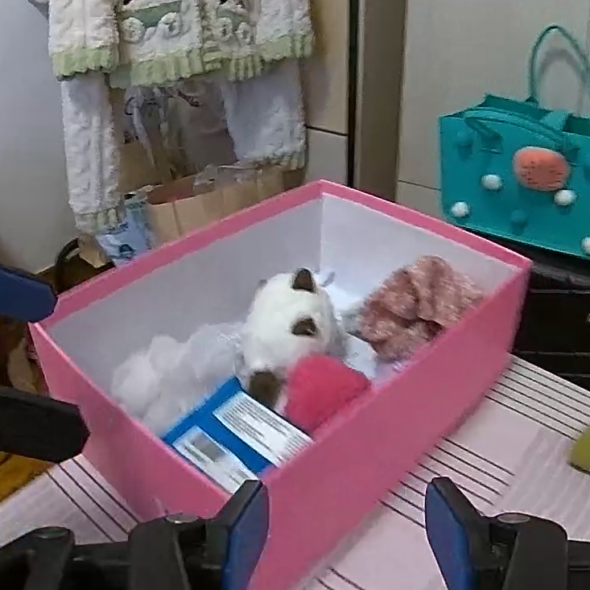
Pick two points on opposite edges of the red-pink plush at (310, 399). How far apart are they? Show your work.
Real size ≈ 5.5 cm
Opposite edges: (289, 420), (345, 365)
Size in the image = sqrt((345 - 289)^2 + (420 - 365)^2) = 78 px
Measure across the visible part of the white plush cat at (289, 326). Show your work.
Real size ≈ 8.1 cm
Opposite edges: (241, 358), (331, 300)
Size in the image = sqrt((331 - 241)^2 + (358 - 300)^2) = 107 px
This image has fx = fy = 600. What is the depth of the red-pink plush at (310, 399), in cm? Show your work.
Depth = focal length * real size / size in the image = 600 * 5.5 / 78 = 42.3 cm
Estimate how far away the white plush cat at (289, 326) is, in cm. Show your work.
Depth = focal length * real size / size in the image = 600 * 8.1 / 107 = 45.4 cm
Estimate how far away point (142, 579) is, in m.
0.08
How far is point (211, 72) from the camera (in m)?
1.09
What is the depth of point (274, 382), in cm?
44.5
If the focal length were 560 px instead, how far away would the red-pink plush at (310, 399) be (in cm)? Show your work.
Depth = focal length * real size / size in the image = 560 * 5.5 / 78 = 39.5 cm
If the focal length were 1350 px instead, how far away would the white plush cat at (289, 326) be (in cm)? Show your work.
Depth = focal length * real size / size in the image = 1350 * 8.1 / 107 = 102.2 cm
